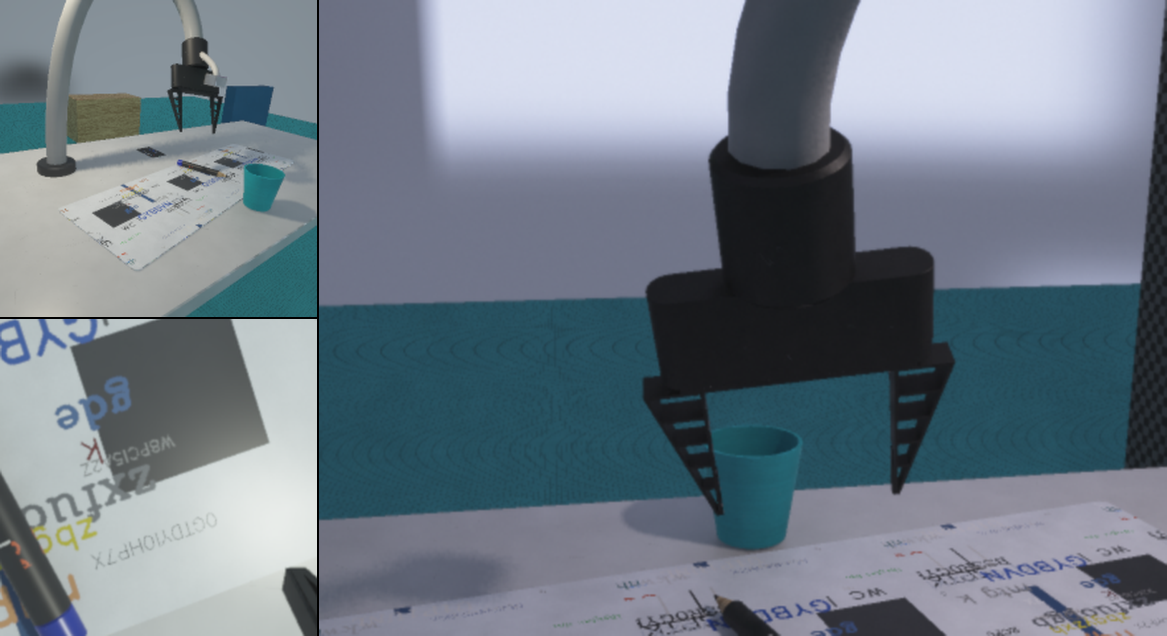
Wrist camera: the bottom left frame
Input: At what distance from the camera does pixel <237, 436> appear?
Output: Roughly 233 millimetres
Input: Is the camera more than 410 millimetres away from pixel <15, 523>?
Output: No
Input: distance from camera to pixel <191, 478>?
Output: Roughly 230 millimetres
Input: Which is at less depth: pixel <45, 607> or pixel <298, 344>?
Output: Pixel <45, 607>
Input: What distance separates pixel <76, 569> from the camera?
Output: Roughly 222 millimetres
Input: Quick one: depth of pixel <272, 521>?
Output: Roughly 240 millimetres
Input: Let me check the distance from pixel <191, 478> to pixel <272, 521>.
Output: Roughly 40 millimetres
